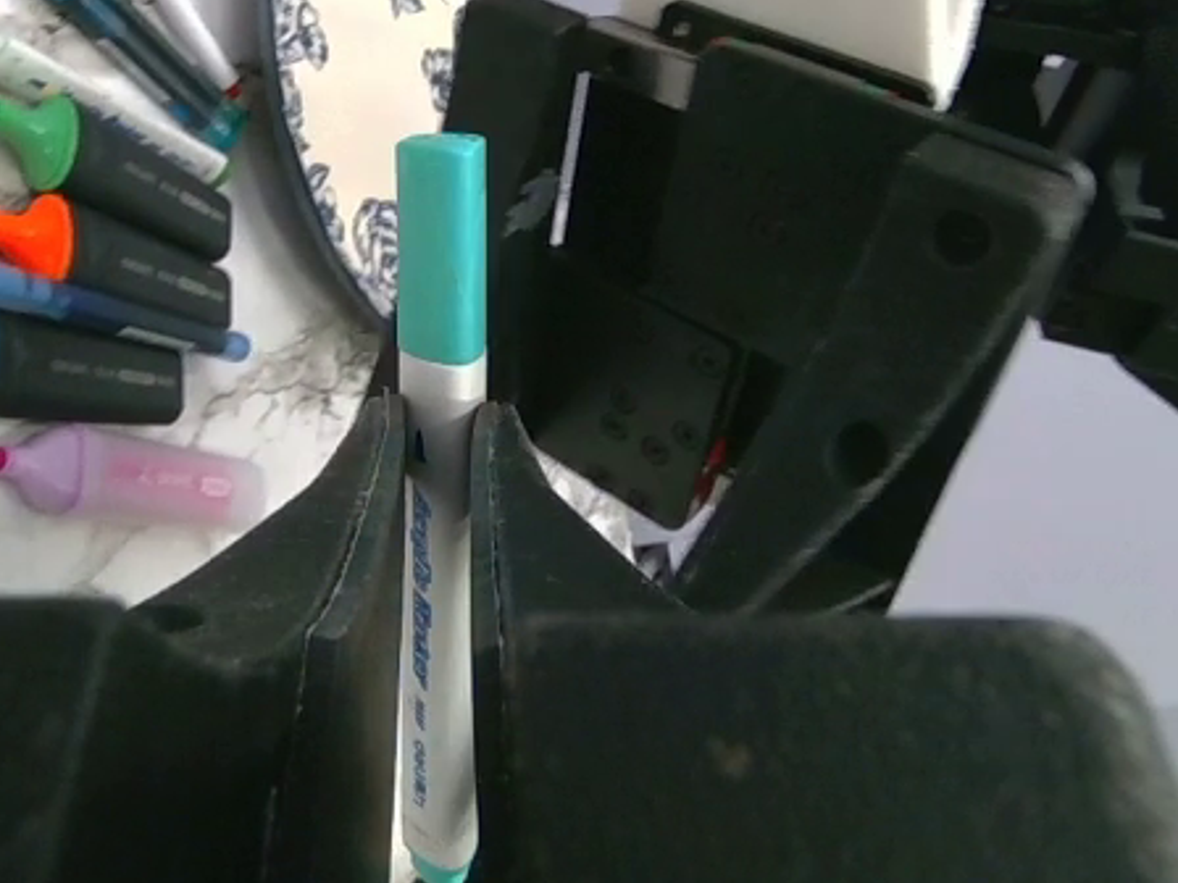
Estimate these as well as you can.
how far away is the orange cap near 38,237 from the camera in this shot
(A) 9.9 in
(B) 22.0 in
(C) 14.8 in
(A) 9.9 in
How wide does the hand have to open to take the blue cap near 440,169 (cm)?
1.1 cm
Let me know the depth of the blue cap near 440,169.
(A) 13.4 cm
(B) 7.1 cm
(A) 13.4 cm
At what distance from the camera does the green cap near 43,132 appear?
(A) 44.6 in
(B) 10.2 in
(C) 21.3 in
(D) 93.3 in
(B) 10.2 in
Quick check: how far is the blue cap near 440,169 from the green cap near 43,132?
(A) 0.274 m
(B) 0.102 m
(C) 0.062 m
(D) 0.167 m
(D) 0.167 m
